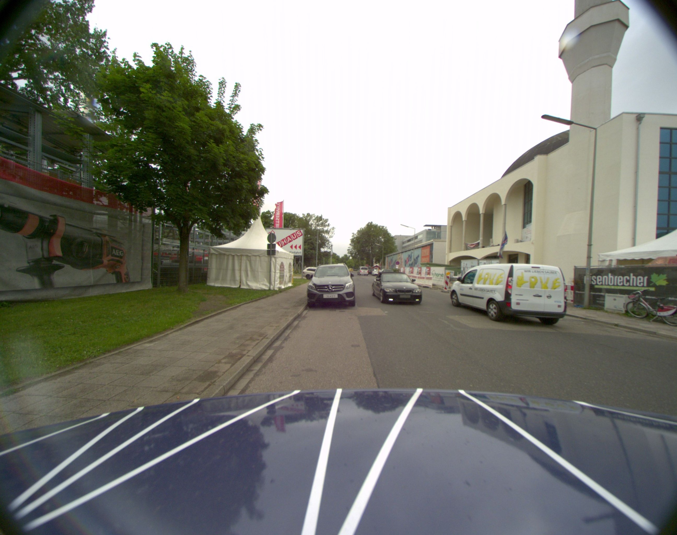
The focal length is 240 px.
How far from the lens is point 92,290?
334 inches

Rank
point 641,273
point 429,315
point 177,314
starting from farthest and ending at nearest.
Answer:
point 641,273 → point 429,315 → point 177,314

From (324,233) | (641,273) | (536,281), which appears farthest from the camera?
(324,233)

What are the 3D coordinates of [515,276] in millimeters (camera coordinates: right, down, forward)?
(4796, 169, 6499)

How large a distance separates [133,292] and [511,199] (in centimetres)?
3358

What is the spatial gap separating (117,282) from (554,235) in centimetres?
2840

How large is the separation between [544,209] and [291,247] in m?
23.6

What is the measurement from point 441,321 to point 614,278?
889cm

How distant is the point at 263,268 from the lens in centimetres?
1377

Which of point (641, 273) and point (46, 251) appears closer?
point (46, 251)

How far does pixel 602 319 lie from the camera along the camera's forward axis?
916 cm

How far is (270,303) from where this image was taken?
10.3 metres

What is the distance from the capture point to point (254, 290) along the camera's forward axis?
1349 cm

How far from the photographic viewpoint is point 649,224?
14.9 meters

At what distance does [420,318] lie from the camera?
782 centimetres

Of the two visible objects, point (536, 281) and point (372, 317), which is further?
point (372, 317)

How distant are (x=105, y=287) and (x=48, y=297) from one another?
181cm

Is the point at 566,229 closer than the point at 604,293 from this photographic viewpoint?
No

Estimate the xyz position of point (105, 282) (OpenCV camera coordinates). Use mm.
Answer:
(-8790, 476, 8918)

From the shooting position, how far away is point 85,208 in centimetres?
814

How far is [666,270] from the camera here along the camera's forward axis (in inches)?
339

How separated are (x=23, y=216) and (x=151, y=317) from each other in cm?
450

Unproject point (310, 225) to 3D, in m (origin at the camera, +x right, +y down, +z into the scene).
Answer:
(-9.66, -14.67, 78.16)
